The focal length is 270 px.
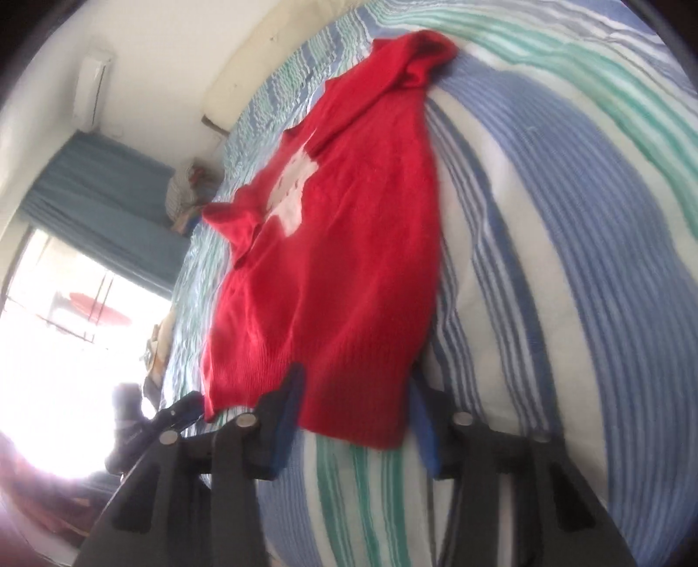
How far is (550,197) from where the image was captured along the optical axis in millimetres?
78

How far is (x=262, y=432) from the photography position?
7.4 cm

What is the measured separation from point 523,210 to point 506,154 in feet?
0.123

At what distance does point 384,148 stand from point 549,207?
0.420 feet

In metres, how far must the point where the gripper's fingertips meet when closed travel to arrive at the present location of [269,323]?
0.084

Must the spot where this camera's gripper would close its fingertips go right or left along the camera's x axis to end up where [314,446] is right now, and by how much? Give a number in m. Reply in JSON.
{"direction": "left", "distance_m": 0.022}

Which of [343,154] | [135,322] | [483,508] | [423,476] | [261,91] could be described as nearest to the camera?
[483,508]

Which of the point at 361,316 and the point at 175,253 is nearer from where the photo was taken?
the point at 361,316

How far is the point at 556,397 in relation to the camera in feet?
0.203

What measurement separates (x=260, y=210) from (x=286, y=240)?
0.535ft

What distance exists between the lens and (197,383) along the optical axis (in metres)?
0.338

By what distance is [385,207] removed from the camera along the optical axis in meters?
0.146

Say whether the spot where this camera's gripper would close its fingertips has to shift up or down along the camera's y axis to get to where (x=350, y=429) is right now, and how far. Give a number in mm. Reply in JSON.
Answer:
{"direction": "down", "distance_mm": 23}

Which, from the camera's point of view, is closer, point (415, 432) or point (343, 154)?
point (415, 432)

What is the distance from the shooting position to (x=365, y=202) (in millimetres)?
160

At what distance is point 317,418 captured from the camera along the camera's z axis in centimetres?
11.8

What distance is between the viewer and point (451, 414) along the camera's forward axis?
0.079m

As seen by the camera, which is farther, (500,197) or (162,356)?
(162,356)

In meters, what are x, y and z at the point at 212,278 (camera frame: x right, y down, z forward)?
(-0.281, -0.040, 0.486)

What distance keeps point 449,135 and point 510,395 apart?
146 millimetres

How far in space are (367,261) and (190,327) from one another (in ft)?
1.655

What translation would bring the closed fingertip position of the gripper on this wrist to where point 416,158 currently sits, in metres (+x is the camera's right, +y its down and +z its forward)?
(0.037, -0.120, 0.012)

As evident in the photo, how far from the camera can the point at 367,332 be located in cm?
11.4

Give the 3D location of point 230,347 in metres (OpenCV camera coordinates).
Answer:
(-0.120, 0.049, 0.242)

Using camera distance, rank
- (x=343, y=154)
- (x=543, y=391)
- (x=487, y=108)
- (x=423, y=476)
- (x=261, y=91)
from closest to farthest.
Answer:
(x=543, y=391)
(x=423, y=476)
(x=487, y=108)
(x=343, y=154)
(x=261, y=91)

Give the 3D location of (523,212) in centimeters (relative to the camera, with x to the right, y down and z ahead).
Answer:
(6.7, -3.4, 8.6)
